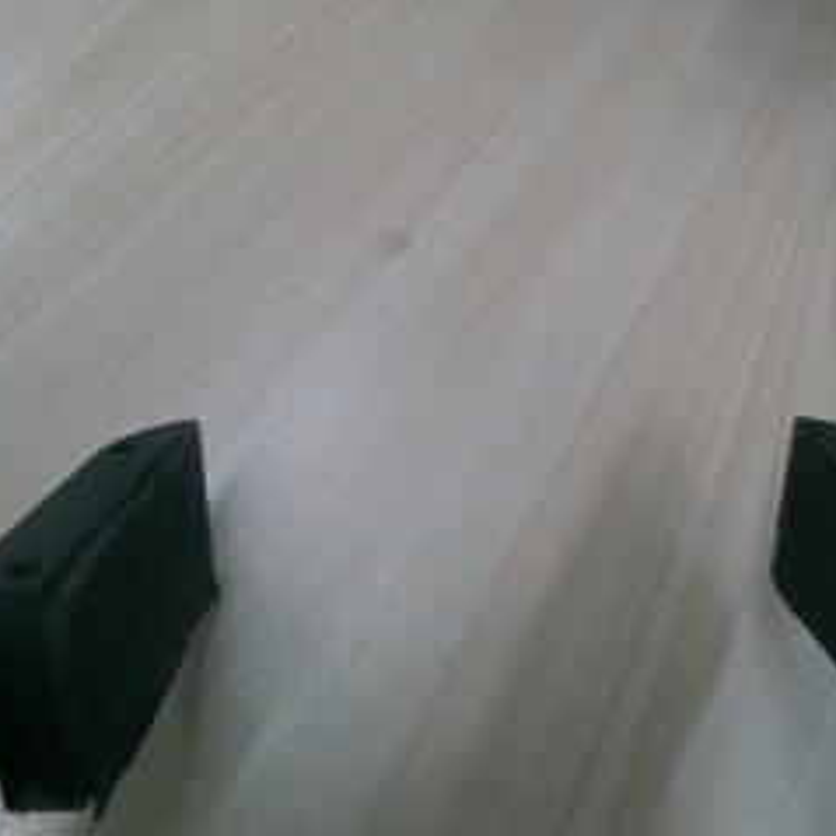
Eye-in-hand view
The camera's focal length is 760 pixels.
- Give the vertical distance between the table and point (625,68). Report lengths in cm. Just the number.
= 0.0
